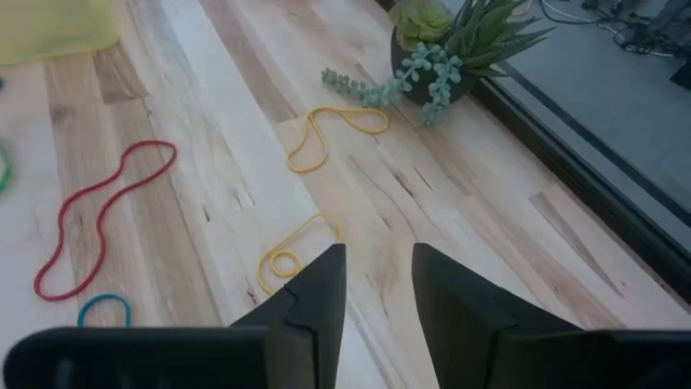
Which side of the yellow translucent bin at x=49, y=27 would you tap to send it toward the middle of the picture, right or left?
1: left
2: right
1
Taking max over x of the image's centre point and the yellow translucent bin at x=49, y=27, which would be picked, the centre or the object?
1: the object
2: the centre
2
